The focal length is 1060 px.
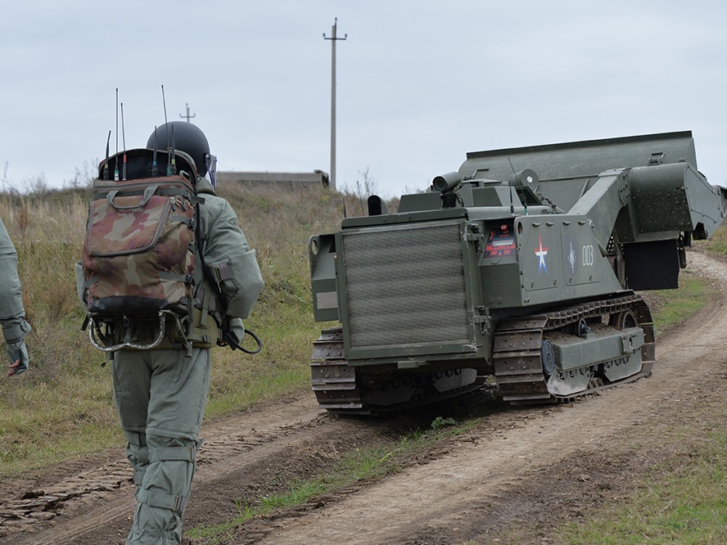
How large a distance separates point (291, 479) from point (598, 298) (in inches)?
195

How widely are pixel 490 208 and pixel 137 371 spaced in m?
5.25

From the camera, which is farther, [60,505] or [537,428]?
[537,428]

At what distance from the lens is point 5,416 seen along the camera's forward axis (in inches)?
394

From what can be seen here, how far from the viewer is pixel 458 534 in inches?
206

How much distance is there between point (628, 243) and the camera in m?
12.6

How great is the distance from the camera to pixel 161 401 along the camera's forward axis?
4.99 m

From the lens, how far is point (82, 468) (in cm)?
799

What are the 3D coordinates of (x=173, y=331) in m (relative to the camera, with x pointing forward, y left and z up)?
(4.92, 0.88, -0.27)

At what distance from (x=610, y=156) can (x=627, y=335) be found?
282 cm

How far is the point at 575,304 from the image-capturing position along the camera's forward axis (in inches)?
417

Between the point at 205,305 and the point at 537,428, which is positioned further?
the point at 537,428

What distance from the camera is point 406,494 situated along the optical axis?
6272 millimetres

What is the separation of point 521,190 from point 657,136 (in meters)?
2.80

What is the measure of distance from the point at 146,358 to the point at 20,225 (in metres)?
12.0

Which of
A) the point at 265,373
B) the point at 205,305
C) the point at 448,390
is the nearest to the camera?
the point at 205,305

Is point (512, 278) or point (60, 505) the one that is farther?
point (512, 278)

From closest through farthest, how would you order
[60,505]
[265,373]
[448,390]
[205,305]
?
1. [205,305]
2. [60,505]
3. [448,390]
4. [265,373]

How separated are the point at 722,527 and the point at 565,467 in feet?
6.02

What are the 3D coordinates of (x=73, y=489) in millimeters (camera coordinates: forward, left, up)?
(7173, 1964, -1471)

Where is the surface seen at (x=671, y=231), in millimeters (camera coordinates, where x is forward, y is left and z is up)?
(12159, -3508, 461)

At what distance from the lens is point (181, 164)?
17.1 ft

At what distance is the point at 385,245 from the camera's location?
904 centimetres
